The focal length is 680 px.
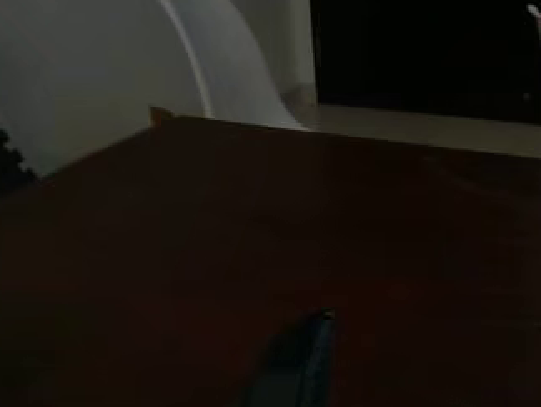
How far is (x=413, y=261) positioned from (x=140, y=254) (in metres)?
0.165

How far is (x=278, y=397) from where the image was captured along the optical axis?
0.080 meters

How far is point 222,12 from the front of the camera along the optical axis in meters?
1.251

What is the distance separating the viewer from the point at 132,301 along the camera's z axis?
375 millimetres

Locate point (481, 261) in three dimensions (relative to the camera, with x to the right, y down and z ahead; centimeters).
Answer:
(11.8, 3.2, 37.1)

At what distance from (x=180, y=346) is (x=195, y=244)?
0.112m

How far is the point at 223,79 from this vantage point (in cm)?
115.0

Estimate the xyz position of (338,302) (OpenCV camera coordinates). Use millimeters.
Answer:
(35, 51, 348)

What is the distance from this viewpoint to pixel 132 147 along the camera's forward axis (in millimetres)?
637

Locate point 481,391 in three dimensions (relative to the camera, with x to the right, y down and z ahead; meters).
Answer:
(0.087, 0.077, 0.269)

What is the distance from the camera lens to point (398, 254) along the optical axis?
0.390 m

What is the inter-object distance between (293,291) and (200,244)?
0.089m

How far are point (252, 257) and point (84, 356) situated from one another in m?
0.114

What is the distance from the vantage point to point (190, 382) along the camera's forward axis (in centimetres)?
30.1

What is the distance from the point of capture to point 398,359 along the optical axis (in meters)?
0.297

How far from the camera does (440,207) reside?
1.457 ft

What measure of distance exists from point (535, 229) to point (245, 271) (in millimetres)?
176
